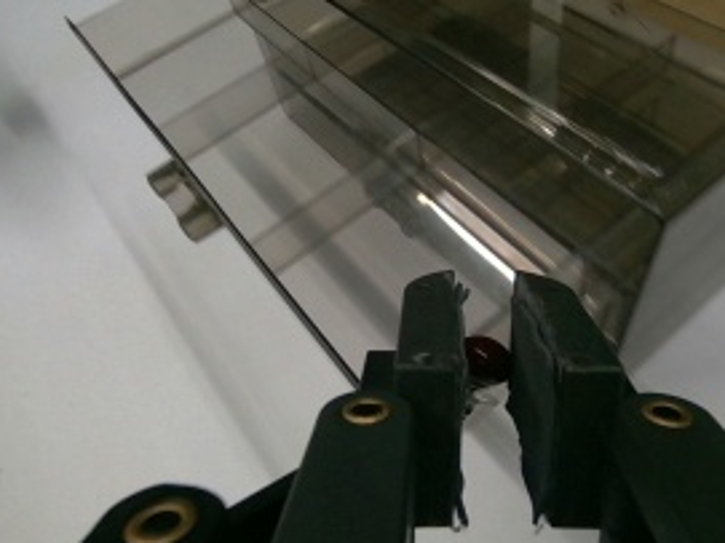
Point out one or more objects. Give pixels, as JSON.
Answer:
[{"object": "box", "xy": [501, 127]}]

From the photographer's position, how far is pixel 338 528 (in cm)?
5.2

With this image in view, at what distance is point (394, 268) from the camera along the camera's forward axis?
26.6 cm

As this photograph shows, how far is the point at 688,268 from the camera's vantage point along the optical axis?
0.173m

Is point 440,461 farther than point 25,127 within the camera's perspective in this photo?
No

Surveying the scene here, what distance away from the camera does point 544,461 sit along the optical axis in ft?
0.245

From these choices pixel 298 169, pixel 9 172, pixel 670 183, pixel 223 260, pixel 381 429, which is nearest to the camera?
pixel 381 429

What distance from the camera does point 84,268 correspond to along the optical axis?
0.306m

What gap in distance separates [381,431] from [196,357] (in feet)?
0.687

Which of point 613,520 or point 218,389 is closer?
point 613,520

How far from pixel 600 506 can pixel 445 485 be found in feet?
0.066

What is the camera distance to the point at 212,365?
0.843 feet

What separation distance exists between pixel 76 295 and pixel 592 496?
280mm

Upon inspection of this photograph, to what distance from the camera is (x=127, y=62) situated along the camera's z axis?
10.62 inches

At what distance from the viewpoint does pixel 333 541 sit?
0.166 feet

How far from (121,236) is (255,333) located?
103mm

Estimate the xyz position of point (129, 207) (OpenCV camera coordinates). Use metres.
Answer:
(-0.123, -0.034, 0.326)

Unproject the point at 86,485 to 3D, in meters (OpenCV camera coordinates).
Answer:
(-0.106, 0.084, 0.237)
